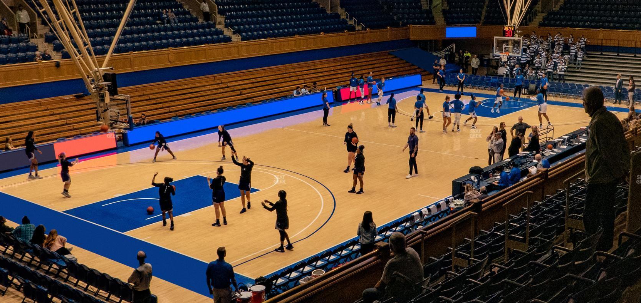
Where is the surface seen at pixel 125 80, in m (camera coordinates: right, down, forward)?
(-7.97, -2.91, 29.82)

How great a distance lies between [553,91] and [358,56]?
11.2 m

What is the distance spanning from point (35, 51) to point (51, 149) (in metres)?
5.24

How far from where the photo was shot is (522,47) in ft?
119

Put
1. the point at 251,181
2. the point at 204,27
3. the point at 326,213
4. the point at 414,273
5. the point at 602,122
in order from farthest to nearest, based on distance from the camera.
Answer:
the point at 204,27 → the point at 251,181 → the point at 326,213 → the point at 414,273 → the point at 602,122

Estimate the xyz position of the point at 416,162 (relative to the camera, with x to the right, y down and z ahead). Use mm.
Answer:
(3004, 351, 22173)

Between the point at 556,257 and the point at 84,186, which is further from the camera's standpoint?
the point at 84,186

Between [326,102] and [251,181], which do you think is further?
[326,102]

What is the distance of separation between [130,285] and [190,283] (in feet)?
7.38

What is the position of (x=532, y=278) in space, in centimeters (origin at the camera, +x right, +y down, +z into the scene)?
(210, 126, 694)

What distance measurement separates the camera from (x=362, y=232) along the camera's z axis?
41.2 ft

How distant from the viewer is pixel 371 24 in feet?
138

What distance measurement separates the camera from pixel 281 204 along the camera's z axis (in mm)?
14930

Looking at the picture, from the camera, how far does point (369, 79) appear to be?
34.4 meters

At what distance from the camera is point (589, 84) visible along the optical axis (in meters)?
36.1

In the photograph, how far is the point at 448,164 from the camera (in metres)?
22.3

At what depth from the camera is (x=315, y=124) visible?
98.3ft

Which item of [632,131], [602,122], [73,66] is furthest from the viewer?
[73,66]

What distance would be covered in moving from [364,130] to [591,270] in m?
21.3

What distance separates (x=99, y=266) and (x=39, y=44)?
16.4m

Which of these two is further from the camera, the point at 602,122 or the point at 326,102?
the point at 326,102

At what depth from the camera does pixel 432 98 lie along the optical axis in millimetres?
35625

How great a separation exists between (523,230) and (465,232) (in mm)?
992
